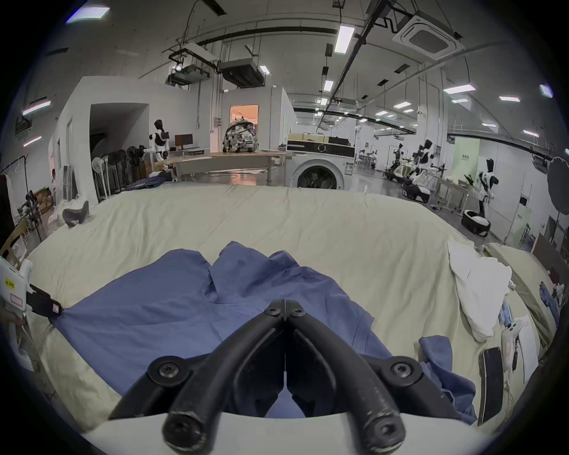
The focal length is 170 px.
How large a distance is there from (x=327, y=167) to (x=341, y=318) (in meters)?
1.315

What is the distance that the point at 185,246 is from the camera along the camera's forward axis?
37.0 centimetres

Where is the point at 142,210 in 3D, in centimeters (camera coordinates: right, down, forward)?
(-59.0, -7.1, 53.6)

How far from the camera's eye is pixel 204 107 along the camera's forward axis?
15.012 feet

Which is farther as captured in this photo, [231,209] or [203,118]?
[203,118]

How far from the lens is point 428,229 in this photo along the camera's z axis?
511 mm

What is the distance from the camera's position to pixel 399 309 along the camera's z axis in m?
0.232

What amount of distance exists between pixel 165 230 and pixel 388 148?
7.809 m

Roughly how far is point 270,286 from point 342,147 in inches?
52.26

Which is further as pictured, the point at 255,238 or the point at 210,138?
the point at 210,138

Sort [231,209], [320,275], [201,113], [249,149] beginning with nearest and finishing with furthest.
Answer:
[320,275] → [231,209] → [249,149] → [201,113]

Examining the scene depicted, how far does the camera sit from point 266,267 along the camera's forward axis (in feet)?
1.015

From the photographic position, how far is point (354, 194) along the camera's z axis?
0.847m

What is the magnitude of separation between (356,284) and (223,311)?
0.245 meters

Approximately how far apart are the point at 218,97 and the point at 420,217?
7042mm

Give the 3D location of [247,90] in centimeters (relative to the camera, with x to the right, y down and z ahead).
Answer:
(-139.2, -511.2, 482.7)

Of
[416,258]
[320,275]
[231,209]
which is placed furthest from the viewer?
[231,209]

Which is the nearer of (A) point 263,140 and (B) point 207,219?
(B) point 207,219

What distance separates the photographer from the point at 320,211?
59.8cm

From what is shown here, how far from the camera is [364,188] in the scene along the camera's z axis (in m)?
3.915

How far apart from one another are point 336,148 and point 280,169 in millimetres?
512

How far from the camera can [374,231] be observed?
1.576ft

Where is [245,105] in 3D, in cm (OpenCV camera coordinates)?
(-148.8, -463.9, 521.7)
